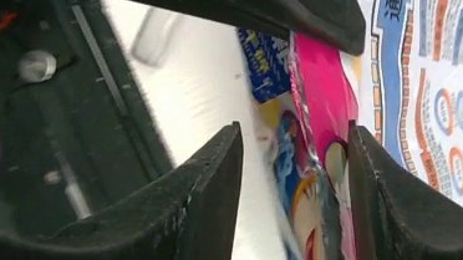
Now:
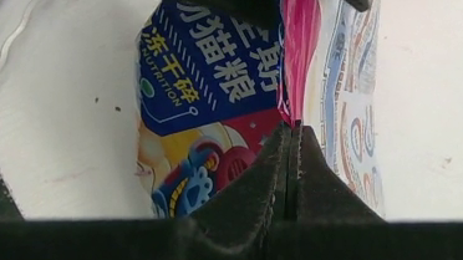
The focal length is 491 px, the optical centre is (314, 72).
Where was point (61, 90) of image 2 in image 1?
[209, 67]
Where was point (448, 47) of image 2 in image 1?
out of view
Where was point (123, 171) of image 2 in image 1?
[260, 140]
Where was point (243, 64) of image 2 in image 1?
moved
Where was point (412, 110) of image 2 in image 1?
out of view
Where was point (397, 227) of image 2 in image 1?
on the gripper
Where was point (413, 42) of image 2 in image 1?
out of view
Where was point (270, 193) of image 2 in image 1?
on the gripper
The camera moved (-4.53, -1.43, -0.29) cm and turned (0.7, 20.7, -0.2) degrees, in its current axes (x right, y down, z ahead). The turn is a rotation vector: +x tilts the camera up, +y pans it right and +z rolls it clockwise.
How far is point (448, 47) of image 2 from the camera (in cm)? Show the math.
In image 1: out of view, so can't triangulate
Depth by eye: about 52.7 cm
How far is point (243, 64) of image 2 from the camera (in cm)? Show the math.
In image 1: it moved, so can't triangulate
Depth by eye: about 21.9 cm
